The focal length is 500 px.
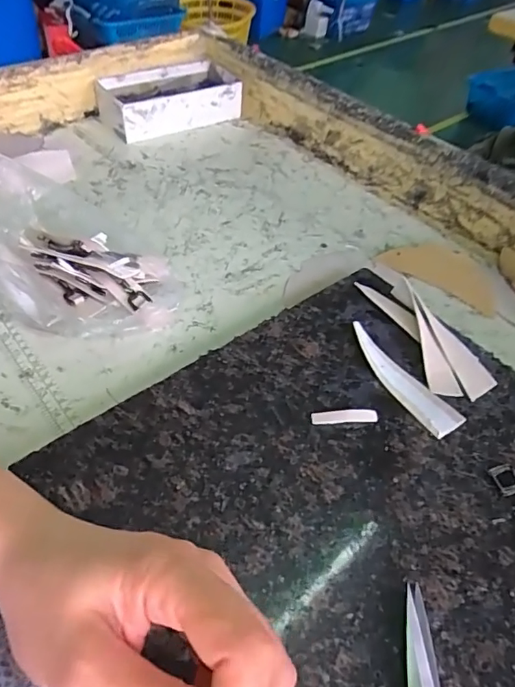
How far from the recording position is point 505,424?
376 mm

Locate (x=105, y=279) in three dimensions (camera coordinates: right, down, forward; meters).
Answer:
(-0.140, -0.059, 0.456)

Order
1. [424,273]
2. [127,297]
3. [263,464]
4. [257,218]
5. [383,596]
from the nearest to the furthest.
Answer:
[383,596] < [263,464] < [127,297] < [424,273] < [257,218]

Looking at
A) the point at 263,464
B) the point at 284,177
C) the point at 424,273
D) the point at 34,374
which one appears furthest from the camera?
the point at 284,177

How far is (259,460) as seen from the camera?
34.5cm

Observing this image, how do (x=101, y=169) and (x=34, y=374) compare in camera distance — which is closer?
(x=34, y=374)

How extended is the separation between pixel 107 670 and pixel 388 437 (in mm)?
247

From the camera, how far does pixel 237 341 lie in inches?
16.51

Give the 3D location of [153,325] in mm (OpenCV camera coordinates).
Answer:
(-94, -16, 451)

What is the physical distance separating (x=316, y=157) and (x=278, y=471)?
0.496 m

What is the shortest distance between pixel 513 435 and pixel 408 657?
180 millimetres

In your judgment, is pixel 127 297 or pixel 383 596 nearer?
pixel 383 596

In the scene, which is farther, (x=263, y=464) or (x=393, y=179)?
(x=393, y=179)

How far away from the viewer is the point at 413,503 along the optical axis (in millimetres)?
330

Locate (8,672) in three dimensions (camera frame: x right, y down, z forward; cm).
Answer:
(-16.1, 21.2, 32.2)

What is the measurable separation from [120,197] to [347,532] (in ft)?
1.513

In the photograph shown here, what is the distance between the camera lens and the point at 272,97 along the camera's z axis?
727 mm

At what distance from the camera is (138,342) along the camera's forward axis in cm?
44.2

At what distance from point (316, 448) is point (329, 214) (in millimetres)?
338

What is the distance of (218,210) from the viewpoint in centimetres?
58.7

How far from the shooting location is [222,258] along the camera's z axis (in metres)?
0.530

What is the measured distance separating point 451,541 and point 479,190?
1.301 feet

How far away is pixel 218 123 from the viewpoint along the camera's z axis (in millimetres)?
733
